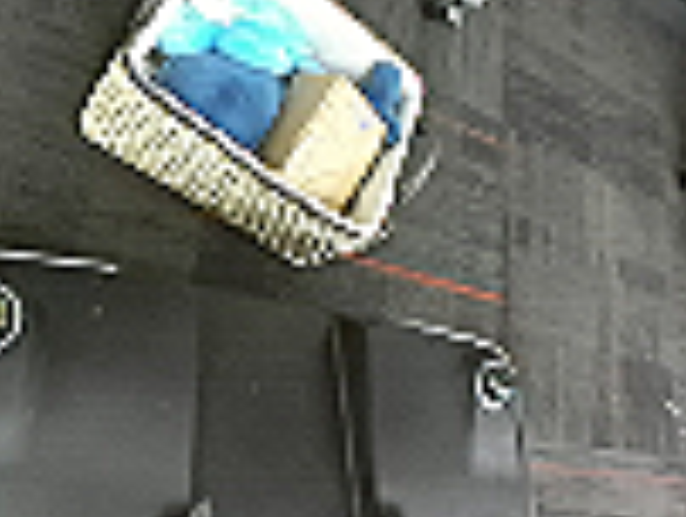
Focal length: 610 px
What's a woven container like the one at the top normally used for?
holding or carrying items
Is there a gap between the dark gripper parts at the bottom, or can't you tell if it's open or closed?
can't tell from this view
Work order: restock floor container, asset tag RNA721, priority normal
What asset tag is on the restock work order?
RNA721
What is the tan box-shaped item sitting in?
a woven basket
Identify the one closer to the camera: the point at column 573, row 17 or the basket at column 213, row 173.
The basket at column 213, row 173.
